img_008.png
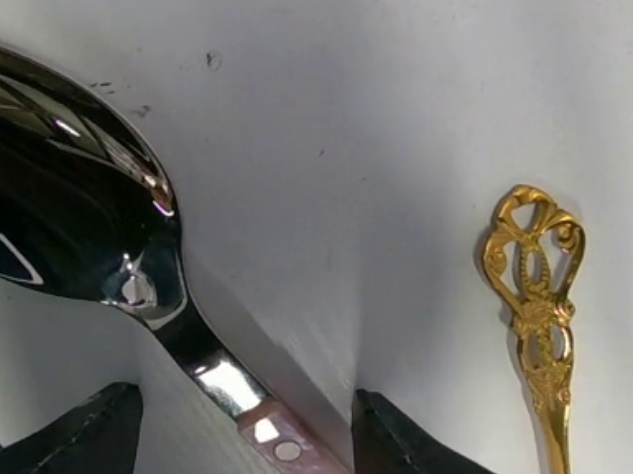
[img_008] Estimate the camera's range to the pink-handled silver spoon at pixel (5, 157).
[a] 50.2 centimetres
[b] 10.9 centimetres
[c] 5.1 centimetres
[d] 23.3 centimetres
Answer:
[b] 10.9 centimetres
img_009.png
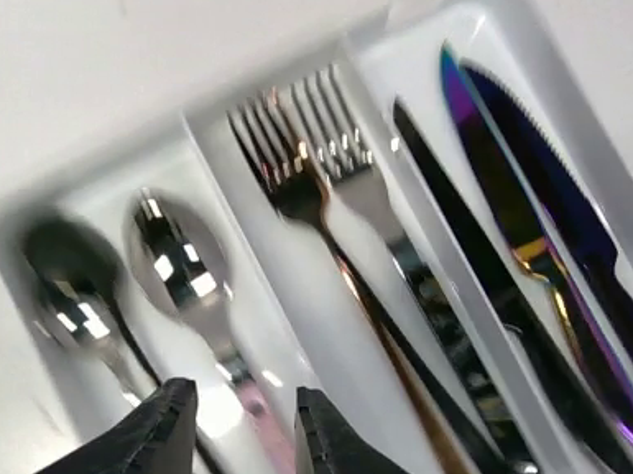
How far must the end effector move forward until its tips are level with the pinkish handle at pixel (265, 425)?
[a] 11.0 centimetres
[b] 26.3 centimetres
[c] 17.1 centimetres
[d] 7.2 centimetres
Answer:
[d] 7.2 centimetres
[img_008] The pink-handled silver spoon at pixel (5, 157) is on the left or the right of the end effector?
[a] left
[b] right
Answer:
[a] left
